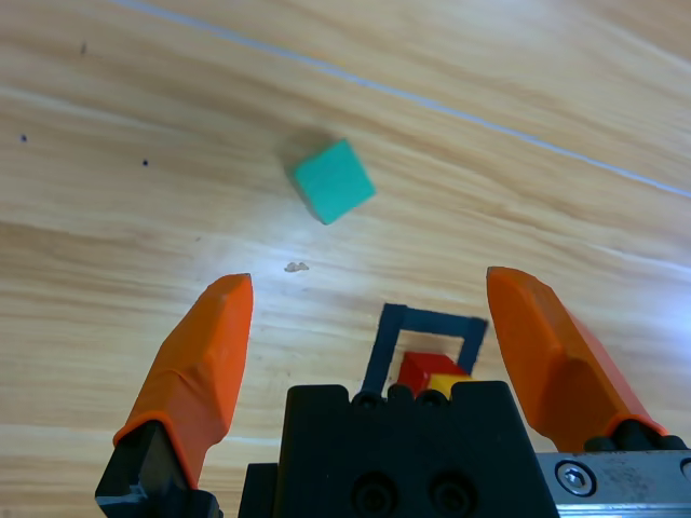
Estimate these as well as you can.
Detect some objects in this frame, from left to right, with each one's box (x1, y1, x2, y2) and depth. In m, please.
green cube: [295, 140, 376, 224], 0.264 m
dark blue square frame: [362, 303, 488, 394], 0.346 m
red block: [397, 352, 468, 396], 0.335 m

